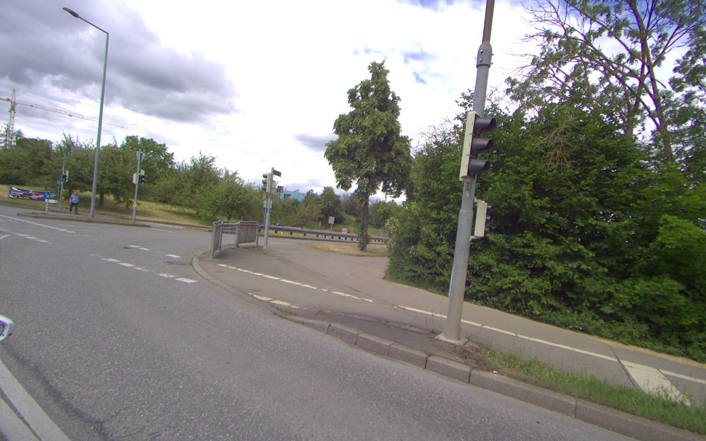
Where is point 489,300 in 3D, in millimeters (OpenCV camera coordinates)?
(3473, 1726, 9349)

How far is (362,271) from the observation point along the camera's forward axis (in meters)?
13.0

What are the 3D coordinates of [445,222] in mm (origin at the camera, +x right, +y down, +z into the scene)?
(2892, -255, 11503)

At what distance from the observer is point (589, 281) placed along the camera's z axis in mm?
8118

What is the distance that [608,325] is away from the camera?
318 inches

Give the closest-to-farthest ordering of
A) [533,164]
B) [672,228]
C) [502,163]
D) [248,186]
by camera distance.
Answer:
[672,228], [533,164], [502,163], [248,186]

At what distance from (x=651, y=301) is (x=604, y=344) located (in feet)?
4.98

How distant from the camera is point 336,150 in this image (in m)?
21.1

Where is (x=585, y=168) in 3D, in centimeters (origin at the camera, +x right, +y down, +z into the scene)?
(569, -147, 891)

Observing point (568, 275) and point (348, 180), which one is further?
point (348, 180)

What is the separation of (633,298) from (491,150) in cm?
608

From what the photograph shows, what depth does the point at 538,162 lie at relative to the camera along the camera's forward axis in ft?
29.2

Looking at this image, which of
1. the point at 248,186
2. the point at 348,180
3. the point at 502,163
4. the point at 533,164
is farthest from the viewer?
the point at 248,186

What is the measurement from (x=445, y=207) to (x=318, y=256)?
708cm

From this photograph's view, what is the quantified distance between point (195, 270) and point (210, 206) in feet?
109

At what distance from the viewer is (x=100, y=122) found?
67.5ft

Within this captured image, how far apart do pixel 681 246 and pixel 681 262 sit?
154 centimetres

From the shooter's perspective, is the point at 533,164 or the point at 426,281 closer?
the point at 533,164

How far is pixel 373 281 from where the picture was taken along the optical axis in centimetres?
1112

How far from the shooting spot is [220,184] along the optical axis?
41189 mm

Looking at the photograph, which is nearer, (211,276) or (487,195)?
(211,276)

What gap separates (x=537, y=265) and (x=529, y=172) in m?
2.21

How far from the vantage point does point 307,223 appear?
235ft
